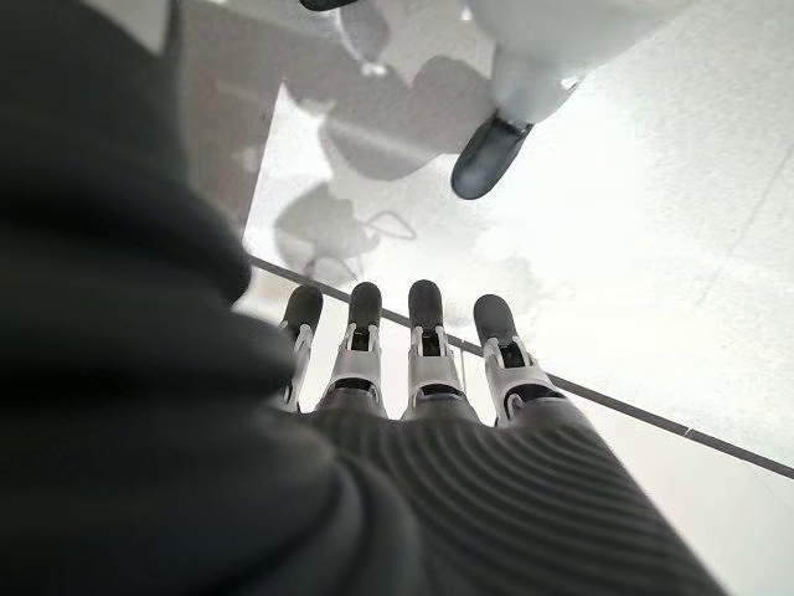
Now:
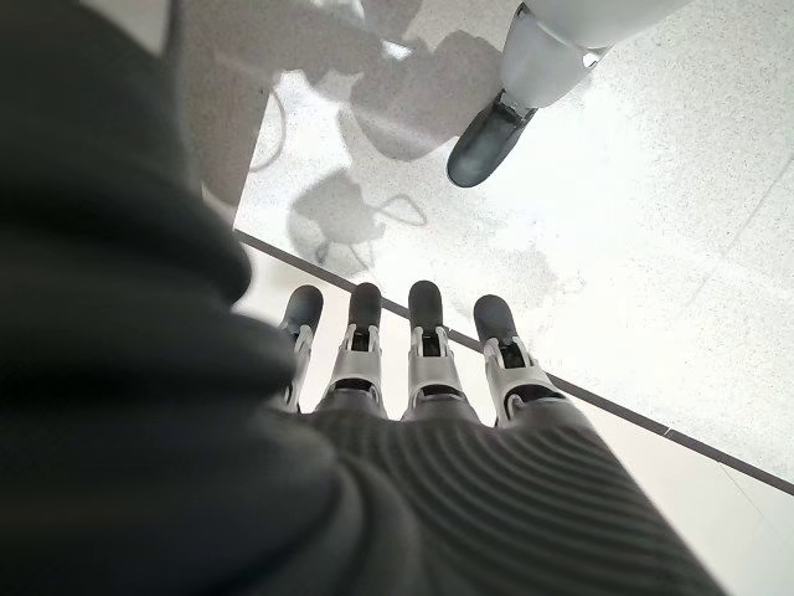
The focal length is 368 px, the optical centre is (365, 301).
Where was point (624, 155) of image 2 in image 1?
[624, 161]
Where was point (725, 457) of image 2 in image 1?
[748, 455]
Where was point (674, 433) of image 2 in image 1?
[694, 433]
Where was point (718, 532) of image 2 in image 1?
[750, 530]
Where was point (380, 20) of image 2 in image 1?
[377, 44]
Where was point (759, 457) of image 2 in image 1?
[780, 452]
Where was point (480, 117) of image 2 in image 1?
[481, 131]
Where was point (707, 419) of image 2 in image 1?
[726, 417]
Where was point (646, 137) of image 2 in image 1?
[645, 142]
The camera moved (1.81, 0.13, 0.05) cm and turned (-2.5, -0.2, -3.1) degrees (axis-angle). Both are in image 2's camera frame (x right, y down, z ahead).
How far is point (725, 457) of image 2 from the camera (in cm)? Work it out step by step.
Match in image 1: (748, 455)
Lens distortion: too large to triangulate
Depth ≈ 57.9 cm
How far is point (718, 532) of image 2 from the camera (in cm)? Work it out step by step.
Match in image 1: (750, 530)
Lens distortion: too large to triangulate
Depth ≈ 39.1 cm
